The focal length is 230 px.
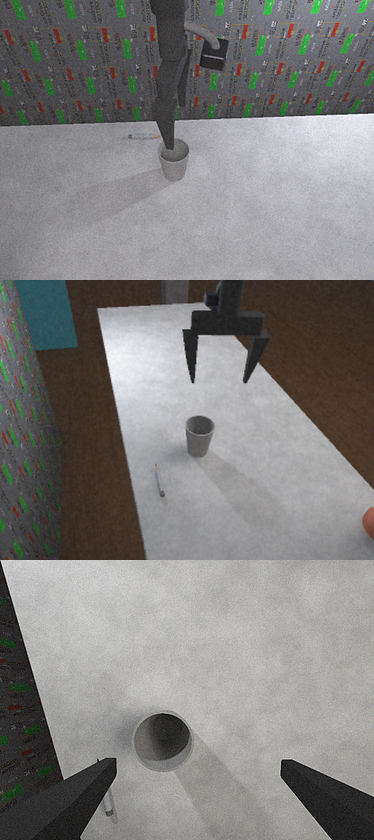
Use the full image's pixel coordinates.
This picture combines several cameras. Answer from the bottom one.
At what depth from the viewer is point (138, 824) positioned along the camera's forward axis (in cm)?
36.7

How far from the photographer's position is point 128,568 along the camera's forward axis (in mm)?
331

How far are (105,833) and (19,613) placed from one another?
0.364m

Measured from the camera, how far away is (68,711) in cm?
34.8

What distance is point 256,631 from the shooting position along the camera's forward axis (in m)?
0.344

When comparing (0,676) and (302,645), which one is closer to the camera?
(302,645)

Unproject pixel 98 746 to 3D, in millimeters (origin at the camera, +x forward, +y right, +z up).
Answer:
(354, -139, -73)

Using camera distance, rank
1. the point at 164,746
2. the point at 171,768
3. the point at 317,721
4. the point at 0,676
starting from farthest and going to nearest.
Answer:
the point at 0,676
the point at 317,721
the point at 164,746
the point at 171,768

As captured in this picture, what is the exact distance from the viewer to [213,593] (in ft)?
1.106

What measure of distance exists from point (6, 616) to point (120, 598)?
0.710m

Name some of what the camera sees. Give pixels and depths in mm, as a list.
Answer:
- cup [162,741]: 349 mm

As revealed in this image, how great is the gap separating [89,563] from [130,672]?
0.167m

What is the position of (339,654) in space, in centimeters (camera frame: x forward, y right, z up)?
(35.0, 23.6, 7.0)

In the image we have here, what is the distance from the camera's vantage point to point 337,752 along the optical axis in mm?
364

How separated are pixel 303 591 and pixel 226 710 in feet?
0.700

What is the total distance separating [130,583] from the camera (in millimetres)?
333

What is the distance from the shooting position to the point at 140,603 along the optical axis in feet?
1.102

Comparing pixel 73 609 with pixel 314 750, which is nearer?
pixel 73 609
